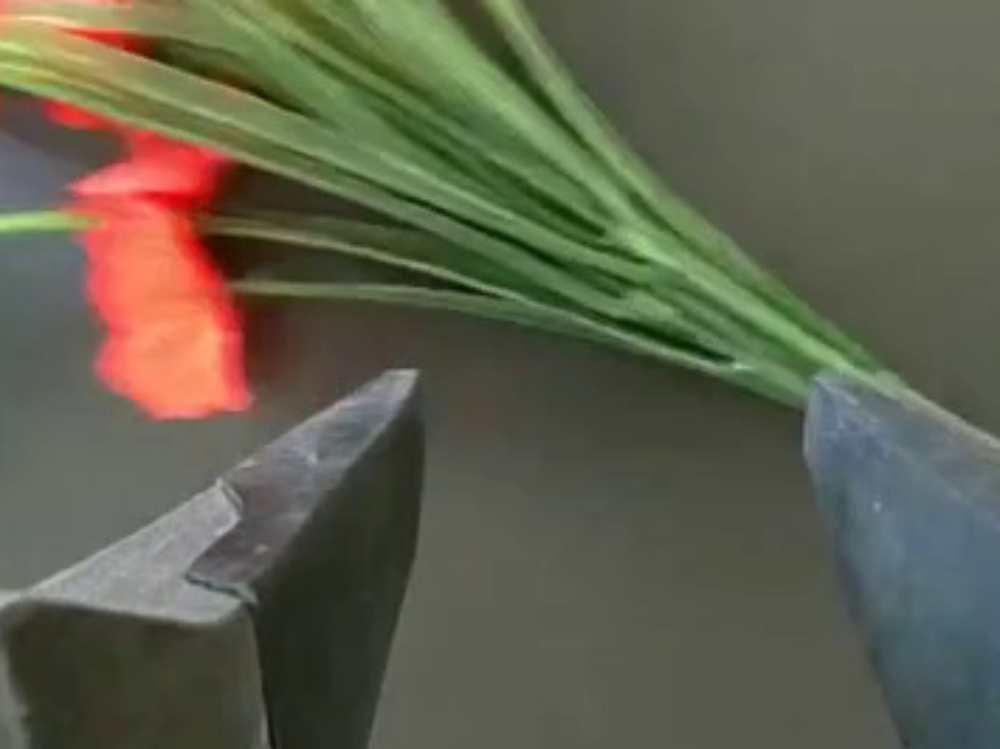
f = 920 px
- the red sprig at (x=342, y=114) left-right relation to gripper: Left.
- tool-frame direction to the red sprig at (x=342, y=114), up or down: Up.
